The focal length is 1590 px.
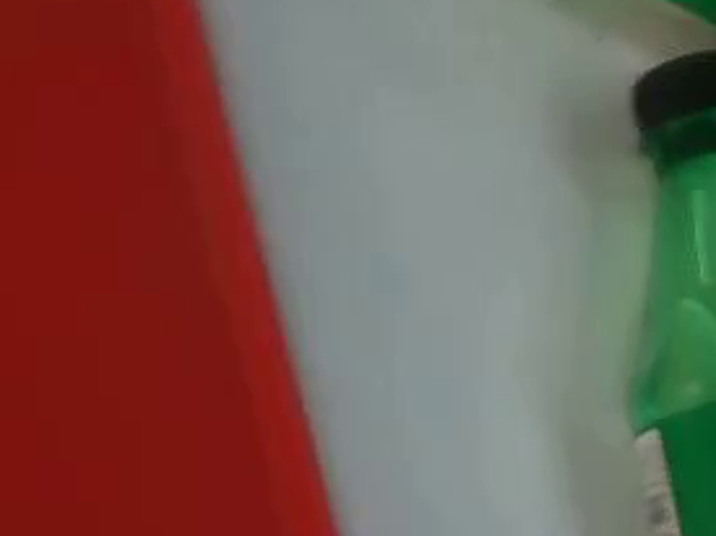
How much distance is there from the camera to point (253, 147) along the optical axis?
16.10 inches

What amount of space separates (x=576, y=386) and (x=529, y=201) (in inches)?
1.95

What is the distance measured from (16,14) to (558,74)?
13.9 cm

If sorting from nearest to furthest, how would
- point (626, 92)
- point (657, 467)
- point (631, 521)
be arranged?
point (657, 467), point (631, 521), point (626, 92)

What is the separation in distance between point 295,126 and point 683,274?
4.23 inches

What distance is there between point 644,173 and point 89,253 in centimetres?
14.2

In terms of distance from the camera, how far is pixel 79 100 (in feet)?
1.332

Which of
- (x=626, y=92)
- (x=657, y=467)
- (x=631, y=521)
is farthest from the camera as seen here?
(x=626, y=92)

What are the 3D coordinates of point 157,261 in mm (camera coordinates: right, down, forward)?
(-49, -2, 395)

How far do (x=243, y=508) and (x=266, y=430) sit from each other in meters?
0.020

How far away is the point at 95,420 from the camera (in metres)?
0.383

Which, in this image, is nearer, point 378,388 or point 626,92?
point 378,388

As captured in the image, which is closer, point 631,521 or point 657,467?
point 657,467

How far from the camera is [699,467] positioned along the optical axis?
34.3 cm

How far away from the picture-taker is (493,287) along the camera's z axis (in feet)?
1.315

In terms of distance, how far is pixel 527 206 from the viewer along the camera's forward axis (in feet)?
1.337

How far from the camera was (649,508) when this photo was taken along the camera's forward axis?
35.8cm

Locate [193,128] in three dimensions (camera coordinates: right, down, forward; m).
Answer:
(-0.041, -0.035, 0.402)

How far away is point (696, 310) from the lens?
1.184ft

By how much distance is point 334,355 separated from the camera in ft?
1.292

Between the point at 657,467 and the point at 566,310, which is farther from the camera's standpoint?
the point at 566,310

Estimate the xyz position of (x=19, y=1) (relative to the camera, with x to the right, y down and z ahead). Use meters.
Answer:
(-0.086, -0.067, 0.413)

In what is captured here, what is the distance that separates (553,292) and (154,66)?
11.5 cm
